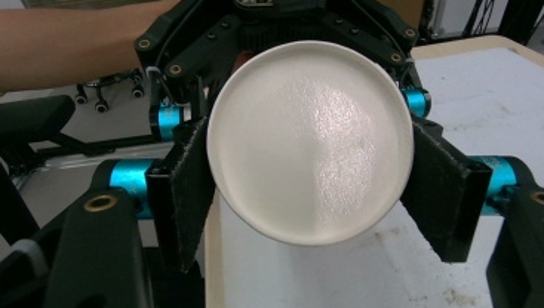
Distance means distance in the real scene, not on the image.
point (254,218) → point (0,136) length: 45.7 cm
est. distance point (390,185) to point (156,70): 11.5 cm
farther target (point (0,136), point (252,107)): Point (0,136)
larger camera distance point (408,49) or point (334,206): Point (408,49)
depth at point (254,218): 8.8 cm
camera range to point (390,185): 8.6 cm
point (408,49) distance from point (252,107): 11.3 cm
